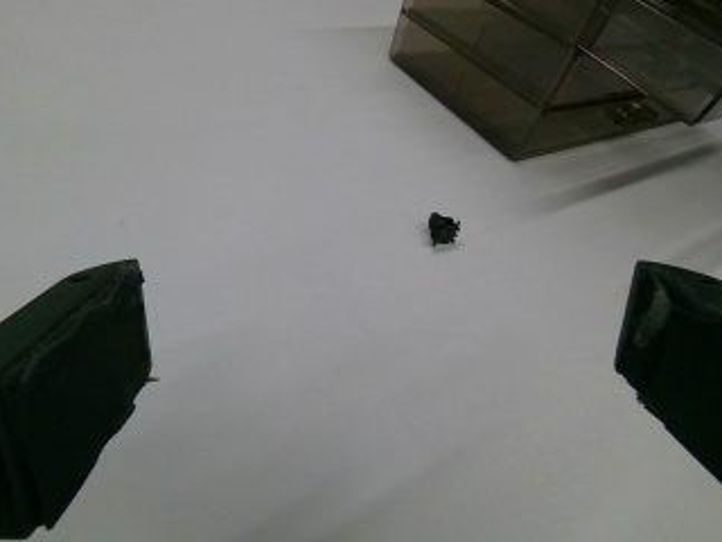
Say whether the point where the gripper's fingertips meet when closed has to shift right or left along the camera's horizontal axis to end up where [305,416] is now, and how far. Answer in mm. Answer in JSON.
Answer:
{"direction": "left", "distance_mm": 25}

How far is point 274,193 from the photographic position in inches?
8.87

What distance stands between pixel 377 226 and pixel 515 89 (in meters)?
0.128

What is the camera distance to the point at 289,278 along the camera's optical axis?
0.630 feet

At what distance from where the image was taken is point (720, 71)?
0.674 feet

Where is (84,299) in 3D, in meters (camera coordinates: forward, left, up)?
(0.072, 0.042, -0.004)

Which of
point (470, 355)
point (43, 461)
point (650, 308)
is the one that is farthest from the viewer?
point (470, 355)

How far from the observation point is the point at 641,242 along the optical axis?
10.67 inches

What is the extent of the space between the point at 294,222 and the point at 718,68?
7.45 inches

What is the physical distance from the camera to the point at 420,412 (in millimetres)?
167

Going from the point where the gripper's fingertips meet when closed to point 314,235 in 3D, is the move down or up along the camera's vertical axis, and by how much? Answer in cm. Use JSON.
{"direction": "up", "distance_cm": 2.3}

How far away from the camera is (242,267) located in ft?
0.625

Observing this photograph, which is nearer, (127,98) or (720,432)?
(720,432)

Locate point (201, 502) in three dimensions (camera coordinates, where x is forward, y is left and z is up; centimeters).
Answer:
(13.1, 4.3, -6.2)

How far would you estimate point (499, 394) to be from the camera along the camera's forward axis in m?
0.179

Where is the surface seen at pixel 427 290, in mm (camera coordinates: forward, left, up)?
(207, -28, -8)

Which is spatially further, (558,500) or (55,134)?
(55,134)

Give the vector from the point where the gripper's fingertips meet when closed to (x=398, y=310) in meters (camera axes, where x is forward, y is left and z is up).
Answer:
(0.081, -0.008, -0.008)

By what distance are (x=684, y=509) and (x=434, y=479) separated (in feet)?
0.293

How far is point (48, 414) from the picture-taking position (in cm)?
6.2

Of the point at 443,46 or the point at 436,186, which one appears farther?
the point at 443,46

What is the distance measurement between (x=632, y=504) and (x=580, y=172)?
20.7 cm

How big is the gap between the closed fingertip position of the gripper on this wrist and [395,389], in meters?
0.066

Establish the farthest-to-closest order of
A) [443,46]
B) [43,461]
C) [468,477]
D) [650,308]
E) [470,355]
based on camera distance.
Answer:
[443,46], [470,355], [468,477], [650,308], [43,461]

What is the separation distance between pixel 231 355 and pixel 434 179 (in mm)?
152

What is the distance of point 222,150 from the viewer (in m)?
0.238

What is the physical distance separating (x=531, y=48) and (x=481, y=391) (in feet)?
0.633
